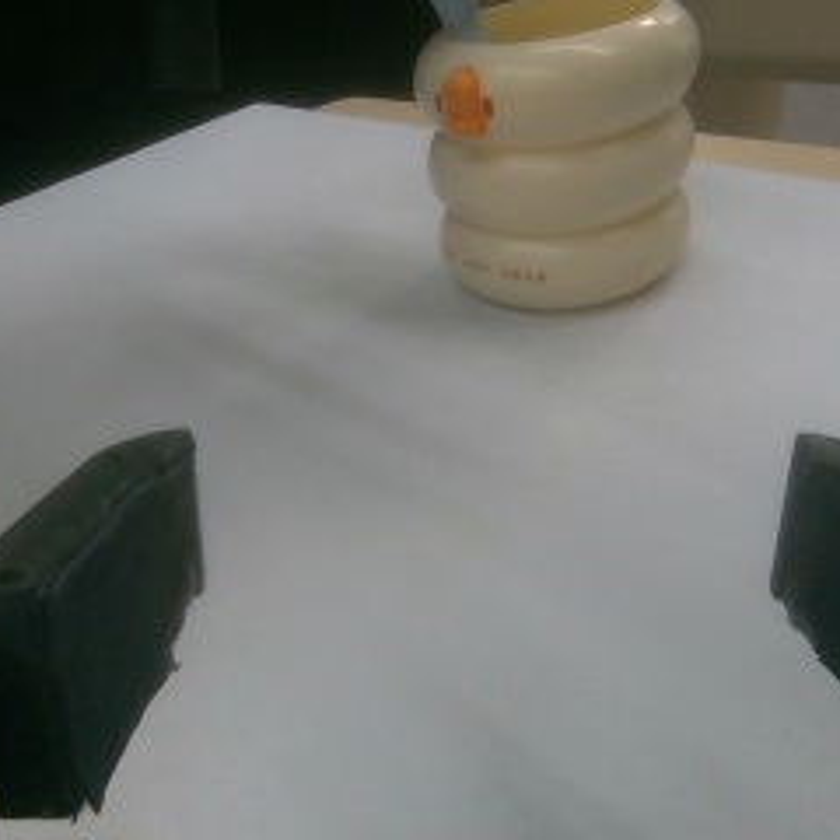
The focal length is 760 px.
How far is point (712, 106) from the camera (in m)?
1.720
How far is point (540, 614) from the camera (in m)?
0.192
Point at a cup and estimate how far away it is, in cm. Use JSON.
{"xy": [551, 96], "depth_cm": 25.0}
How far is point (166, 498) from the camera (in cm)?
8.5
